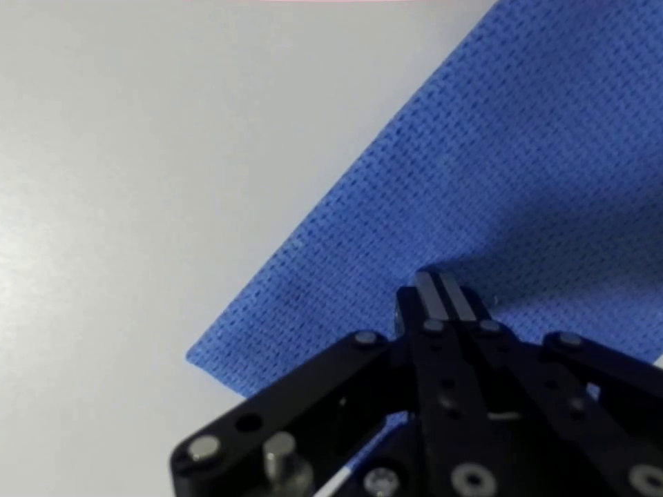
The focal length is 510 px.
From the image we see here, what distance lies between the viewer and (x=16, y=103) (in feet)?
0.53

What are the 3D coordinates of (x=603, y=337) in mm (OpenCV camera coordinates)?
(98, 32, 179)

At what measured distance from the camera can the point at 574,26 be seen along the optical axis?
144 millimetres

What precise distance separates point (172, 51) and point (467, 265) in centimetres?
11.6

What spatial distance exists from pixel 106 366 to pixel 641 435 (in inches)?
6.71

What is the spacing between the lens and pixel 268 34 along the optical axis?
157 mm

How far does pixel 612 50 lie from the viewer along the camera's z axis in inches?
5.75

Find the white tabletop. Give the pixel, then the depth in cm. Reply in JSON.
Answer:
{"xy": [78, 241], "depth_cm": 17.4}

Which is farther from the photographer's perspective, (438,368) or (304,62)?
(304,62)

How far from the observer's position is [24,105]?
161mm

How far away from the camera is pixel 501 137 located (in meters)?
0.15

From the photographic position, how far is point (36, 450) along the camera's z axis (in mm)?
198

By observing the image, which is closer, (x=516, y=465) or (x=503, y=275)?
(x=516, y=465)

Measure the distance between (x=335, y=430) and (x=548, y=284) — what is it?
0.317 ft

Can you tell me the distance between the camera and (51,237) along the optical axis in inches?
6.83

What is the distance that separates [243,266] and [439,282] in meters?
0.07

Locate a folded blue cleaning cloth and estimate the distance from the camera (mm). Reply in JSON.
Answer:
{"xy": [568, 139], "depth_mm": 155}

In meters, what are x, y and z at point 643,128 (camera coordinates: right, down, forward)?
(0.096, -0.037, 0.153)
